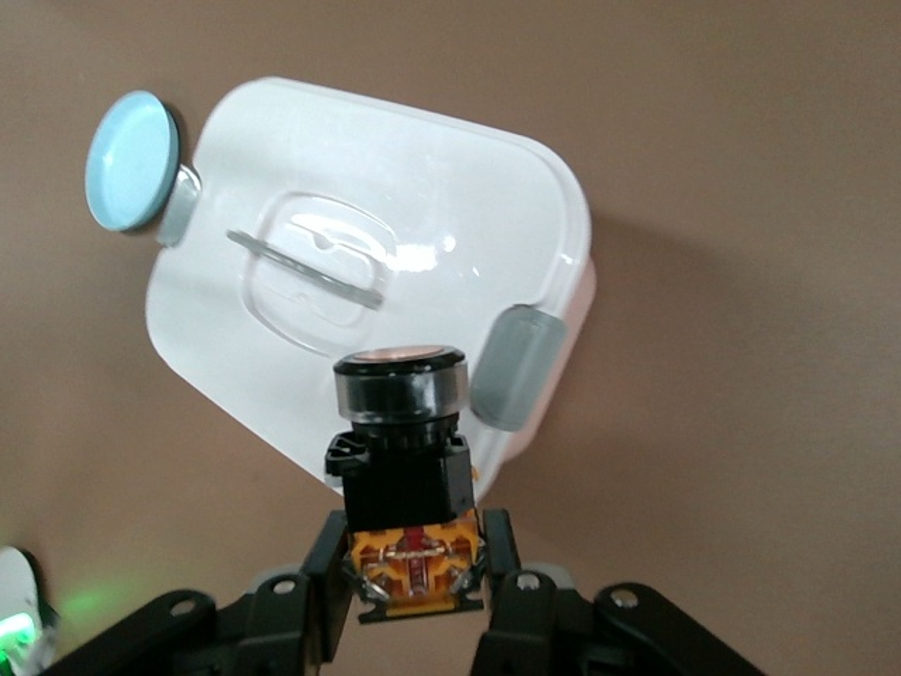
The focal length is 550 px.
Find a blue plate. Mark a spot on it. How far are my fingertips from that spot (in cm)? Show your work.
Where the fingertips would meet: pixel (417, 538), depth ≈ 16.4 cm
Blue plate: pixel (133, 155), depth ≈ 72.0 cm
Forward = object depth - fingertip depth = 72.0 - 16.4 = 55.6 cm
Right of the fingertips ≈ -41.7 cm
Down from the fingertips ≈ -30.6 cm
Total distance = √(forward² + right² + down²) = √(55.6² + (-41.7)² + (-30.6)²) = 75.9 cm
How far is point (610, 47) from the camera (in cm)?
43.8
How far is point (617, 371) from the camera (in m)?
0.41
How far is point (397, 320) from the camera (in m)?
0.32
